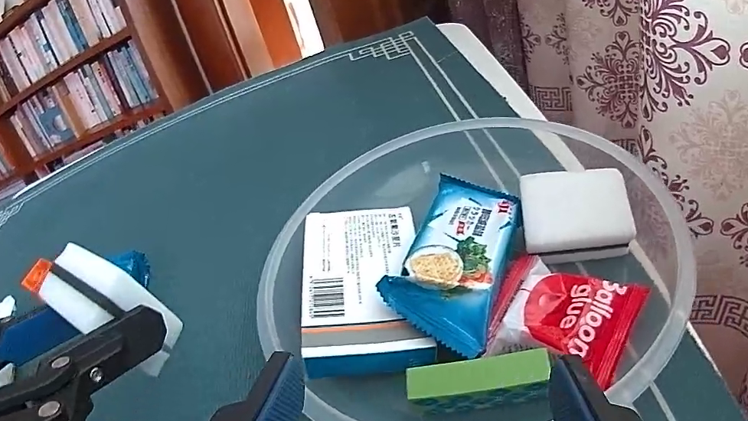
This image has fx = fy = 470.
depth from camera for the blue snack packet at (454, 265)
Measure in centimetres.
22.0 centimetres
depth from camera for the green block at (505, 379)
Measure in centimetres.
18.3 centimetres
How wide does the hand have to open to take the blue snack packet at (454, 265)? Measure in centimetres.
4.7 centimetres
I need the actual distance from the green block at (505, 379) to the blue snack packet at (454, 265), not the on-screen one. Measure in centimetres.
6.1 centimetres
